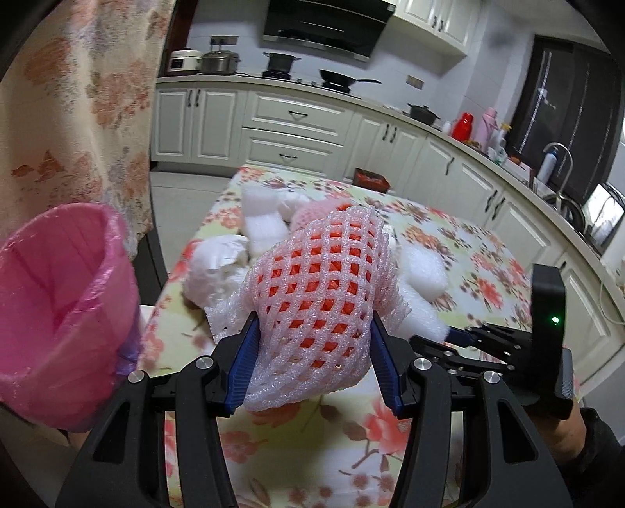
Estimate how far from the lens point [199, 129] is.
~4.7 ft.

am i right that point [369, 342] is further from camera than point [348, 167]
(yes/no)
No.

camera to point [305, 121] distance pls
~4.8 ft.

